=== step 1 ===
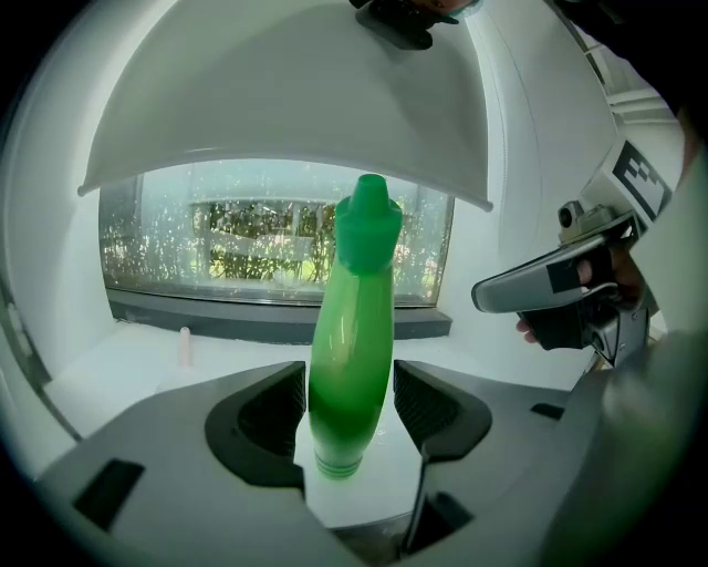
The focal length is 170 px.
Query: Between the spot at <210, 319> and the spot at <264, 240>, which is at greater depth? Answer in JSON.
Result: {"answer": "spot at <264, 240>"}
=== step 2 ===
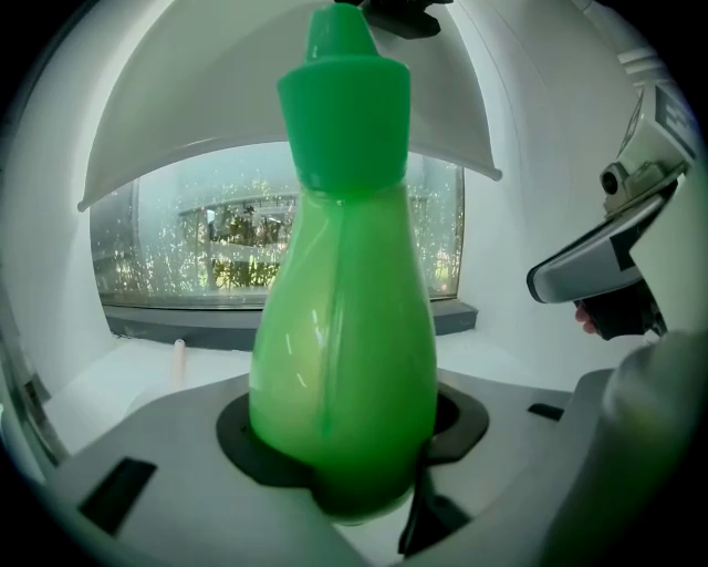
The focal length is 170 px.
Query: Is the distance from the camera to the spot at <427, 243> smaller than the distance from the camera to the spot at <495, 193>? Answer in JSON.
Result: {"answer": false}
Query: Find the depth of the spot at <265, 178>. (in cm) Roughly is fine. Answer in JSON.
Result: {"answer_cm": 33}
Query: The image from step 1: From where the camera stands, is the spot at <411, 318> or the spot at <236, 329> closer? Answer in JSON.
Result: {"answer": "spot at <236, 329>"}
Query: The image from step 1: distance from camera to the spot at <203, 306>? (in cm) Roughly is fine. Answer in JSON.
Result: {"answer_cm": 30}
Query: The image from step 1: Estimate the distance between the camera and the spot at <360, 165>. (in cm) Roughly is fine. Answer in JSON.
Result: {"answer_cm": 22}
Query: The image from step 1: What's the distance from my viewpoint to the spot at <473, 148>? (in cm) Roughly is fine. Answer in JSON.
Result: {"answer_cm": 22}
